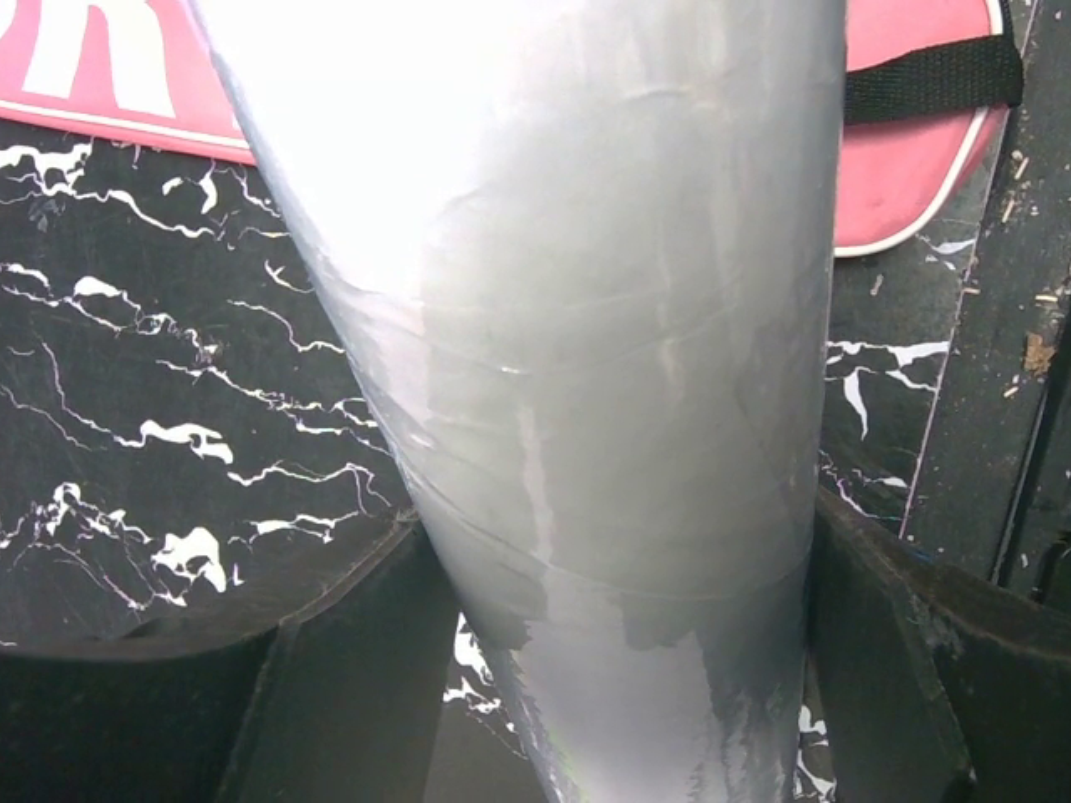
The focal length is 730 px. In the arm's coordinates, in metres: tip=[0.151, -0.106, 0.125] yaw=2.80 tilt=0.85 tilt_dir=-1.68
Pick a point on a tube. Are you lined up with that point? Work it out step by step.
Tube: pixel (548, 163)
Going straight down, the gripper lands at: (630, 494)
Error right in the picture ≈ 0.016 m (measured parallel to the ground, though from here the point appears left of the landing spot)
Error up in the picture ≈ 0.044 m
Picture right, in the arm's axes = (cos(yaw), sin(yaw)) = (cos(2.80), sin(2.80)) = (-0.942, 0.335)
Picture up, in the arm's axes = (-sin(yaw), cos(yaw)) = (-0.335, -0.942)
Move = error right × picture right + error up × picture up = 0.016 × (-0.942, 0.335) + 0.044 × (-0.335, -0.942) = (-0.030, -0.036) m
New position = tip + move = (0.151, -0.106) + (-0.030, -0.036) = (0.121, -0.142) m
Distance to move = √((-0.030)² + (-0.036)²) = 0.047 m
Lined up (within 0.02 m)? 0.047 ≥ 0.02, so no
